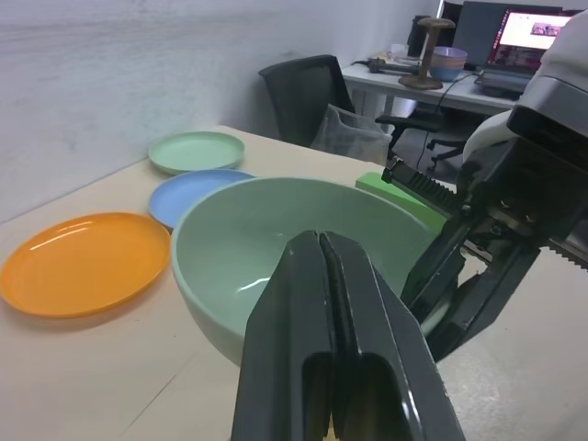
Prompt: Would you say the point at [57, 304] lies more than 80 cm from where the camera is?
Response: No.

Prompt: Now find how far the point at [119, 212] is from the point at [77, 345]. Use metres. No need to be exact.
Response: 0.22 m.

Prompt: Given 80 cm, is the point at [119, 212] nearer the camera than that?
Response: Yes.

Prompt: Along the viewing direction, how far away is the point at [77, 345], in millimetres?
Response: 378 mm.

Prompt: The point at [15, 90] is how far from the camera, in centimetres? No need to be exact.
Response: 49 cm.

